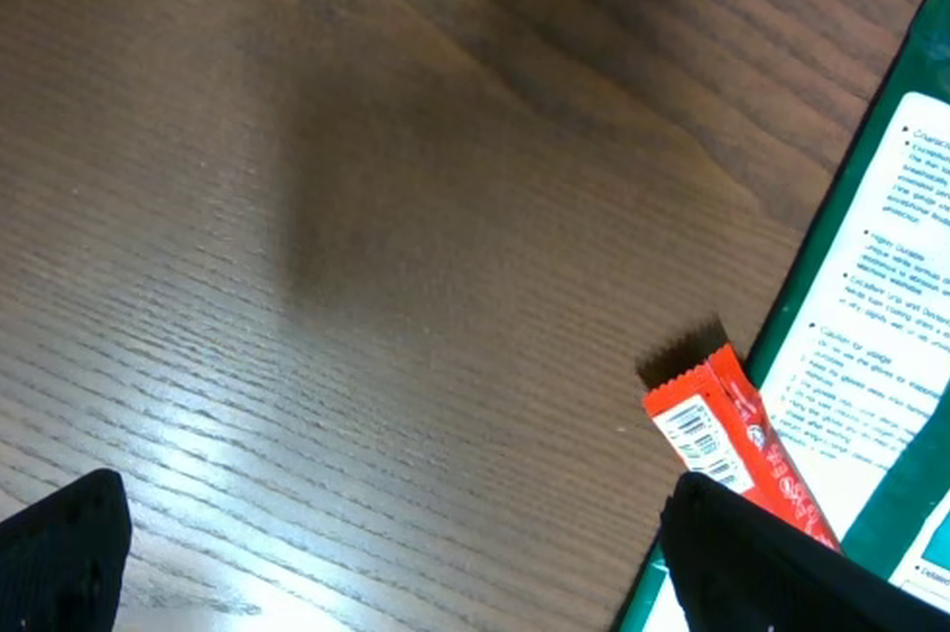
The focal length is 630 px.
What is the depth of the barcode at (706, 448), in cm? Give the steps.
True size ≈ 1.5 cm
Opposite edges: (685, 464), (726, 435)
Size in the image = sqrt((726 - 685)^2 + (464 - 435)^2) = 50 px
Depth = focal length * true size / size in the image = 630 * 1.5 / 50 = 18.9 cm
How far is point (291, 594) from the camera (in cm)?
20.5
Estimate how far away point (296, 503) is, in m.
0.202
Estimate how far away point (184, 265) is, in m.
0.193
